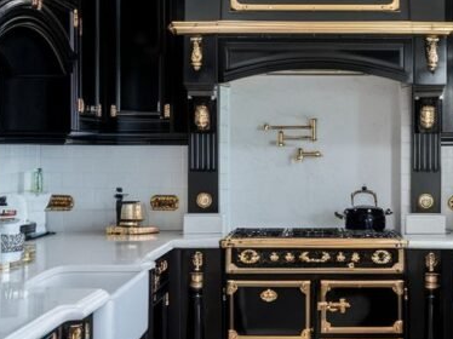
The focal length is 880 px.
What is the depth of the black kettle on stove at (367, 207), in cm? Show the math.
Edge pixels: (350, 194), (386, 231)
Actual size ~ 27.3 cm
Size in pixels = sqrt((386 - 350)**2 + (231 - 194)**2) = 52 px
Distance from the camera = focal length * actual size / size in pixels = 880 * 27.3 / 52 = 462.0 cm
